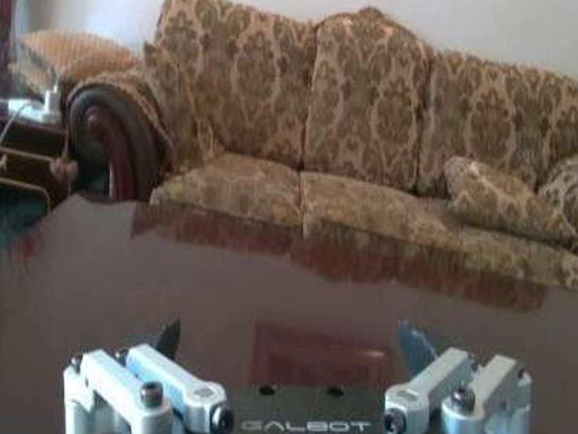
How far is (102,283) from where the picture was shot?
2.679 feet

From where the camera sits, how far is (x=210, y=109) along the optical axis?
2.111 meters

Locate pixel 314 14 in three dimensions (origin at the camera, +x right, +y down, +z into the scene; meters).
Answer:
(0.133, -0.796, 2.390)

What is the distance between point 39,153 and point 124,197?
0.370 m

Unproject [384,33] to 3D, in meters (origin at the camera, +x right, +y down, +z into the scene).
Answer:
(0.450, -0.652, 2.171)

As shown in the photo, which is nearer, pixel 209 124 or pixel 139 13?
pixel 209 124

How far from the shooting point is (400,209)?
5.821 ft

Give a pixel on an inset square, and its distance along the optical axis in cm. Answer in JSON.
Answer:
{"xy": [311, 354], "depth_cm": 76.9}

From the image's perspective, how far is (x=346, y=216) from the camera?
162.6cm

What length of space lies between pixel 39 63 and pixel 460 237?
1.819 meters

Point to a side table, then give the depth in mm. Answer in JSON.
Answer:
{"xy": [33, 134], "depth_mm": 1650}

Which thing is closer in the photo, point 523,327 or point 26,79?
point 523,327

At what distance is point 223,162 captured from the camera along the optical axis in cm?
192.1

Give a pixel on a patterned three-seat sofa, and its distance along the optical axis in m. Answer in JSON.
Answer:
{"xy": [361, 130], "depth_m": 2.157}

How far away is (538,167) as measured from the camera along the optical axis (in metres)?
2.189

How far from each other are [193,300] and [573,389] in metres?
0.679

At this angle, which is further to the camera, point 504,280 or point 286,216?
point 286,216

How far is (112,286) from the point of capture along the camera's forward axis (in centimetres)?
81.8

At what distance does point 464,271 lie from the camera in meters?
1.270

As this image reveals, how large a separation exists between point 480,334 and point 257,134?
137.3cm

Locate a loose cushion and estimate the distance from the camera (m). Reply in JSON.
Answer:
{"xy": [504, 199], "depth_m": 1.821}
